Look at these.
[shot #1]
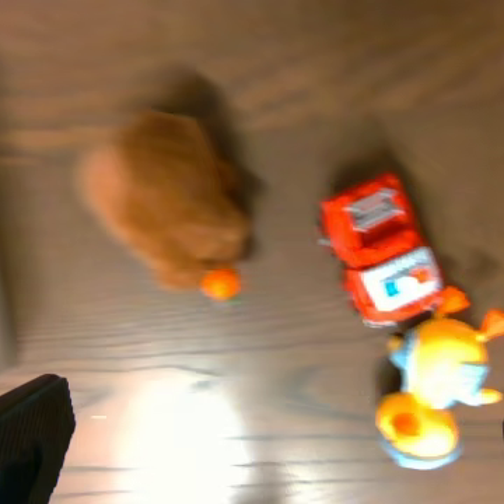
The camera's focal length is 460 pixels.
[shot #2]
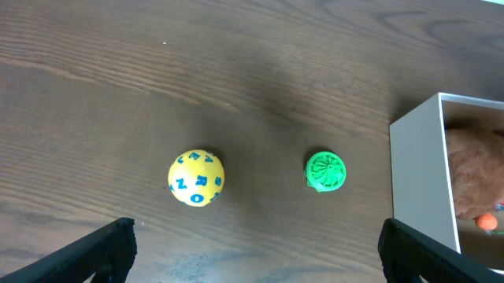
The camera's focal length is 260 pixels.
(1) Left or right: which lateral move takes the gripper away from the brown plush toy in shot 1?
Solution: right
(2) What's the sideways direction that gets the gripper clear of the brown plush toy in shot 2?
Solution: left
